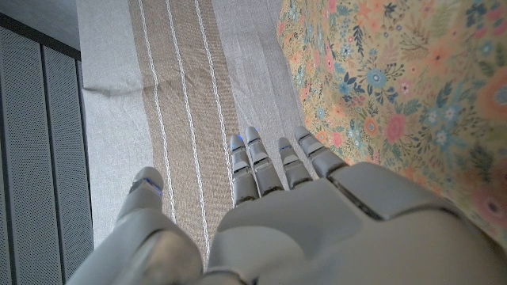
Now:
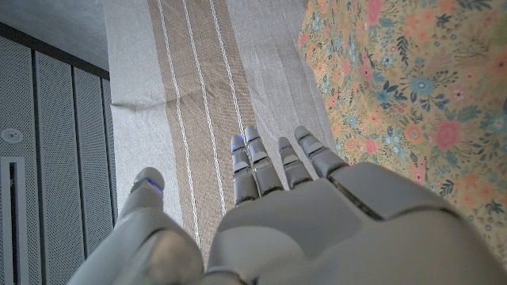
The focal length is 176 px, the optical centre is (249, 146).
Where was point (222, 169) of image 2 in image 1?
[200, 159]
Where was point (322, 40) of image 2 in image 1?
[297, 30]
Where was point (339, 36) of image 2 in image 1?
[311, 26]
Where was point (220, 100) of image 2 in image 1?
[200, 88]
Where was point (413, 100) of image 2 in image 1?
[369, 93]
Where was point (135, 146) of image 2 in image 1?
[110, 134]
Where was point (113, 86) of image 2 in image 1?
[85, 69]
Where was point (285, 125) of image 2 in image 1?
[265, 117]
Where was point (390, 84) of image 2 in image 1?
[350, 76]
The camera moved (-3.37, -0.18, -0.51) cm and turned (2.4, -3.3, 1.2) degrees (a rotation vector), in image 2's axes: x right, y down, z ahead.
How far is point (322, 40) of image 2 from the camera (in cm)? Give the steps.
In image 1: (297, 30)
Lens distortion: small, but non-square pixels can throw off triangulation
Estimated depth ≈ 34.3 cm
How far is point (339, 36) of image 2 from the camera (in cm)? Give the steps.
In image 1: (311, 26)
Lens distortion: small, but non-square pixels can throw off triangulation
Estimated depth ≈ 27.7 cm
